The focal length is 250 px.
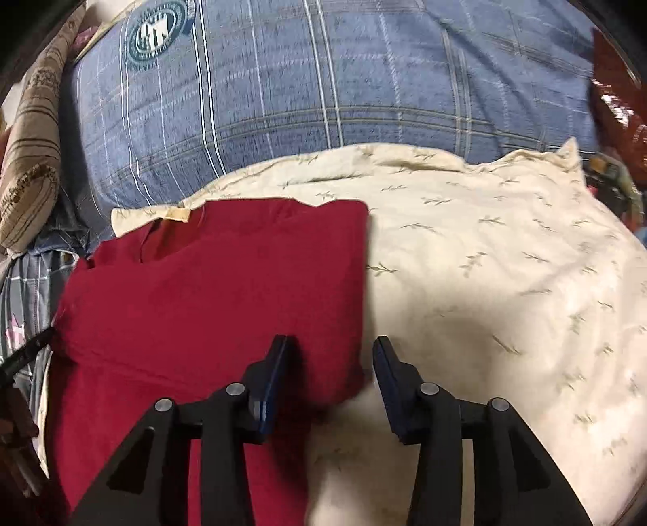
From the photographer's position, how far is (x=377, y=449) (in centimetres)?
9.5

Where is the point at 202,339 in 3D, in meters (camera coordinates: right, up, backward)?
(-0.075, -0.038, -0.132)

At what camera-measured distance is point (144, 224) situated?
0.884 ft

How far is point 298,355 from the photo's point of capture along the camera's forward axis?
0.118 meters

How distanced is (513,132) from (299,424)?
36.3 cm

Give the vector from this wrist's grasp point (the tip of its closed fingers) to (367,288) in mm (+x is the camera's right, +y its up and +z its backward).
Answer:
(24, 29, -23)

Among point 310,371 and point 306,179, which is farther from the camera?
point 306,179

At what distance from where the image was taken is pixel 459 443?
0.165 feet

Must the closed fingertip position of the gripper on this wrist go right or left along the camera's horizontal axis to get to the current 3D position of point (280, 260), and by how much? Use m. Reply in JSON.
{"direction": "left", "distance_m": 0.033}

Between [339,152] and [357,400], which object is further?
[339,152]

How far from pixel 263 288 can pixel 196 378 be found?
0.228ft

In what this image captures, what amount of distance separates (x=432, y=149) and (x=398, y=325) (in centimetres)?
21.7

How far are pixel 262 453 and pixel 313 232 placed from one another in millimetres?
146

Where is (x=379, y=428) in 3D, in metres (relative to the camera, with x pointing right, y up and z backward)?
(0.025, -0.073, -0.101)

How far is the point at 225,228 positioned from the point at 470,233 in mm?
214

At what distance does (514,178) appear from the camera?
20.6cm

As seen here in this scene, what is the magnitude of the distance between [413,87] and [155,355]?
1.116 ft

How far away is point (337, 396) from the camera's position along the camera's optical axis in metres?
0.109

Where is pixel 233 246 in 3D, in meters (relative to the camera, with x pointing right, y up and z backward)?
(-0.076, 0.024, -0.187)

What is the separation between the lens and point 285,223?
0.195m

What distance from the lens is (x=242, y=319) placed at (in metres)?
0.136

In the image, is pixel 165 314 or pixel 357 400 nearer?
pixel 357 400

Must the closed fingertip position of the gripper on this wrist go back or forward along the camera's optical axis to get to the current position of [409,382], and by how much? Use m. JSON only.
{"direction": "back", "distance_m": 0.049}

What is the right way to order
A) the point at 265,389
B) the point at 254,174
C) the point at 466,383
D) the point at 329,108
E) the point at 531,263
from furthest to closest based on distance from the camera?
the point at 254,174, the point at 329,108, the point at 531,263, the point at 466,383, the point at 265,389

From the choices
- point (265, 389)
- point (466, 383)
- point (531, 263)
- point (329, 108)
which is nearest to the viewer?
point (265, 389)

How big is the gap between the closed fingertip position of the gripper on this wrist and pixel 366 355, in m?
0.021

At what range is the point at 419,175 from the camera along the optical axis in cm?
23.8
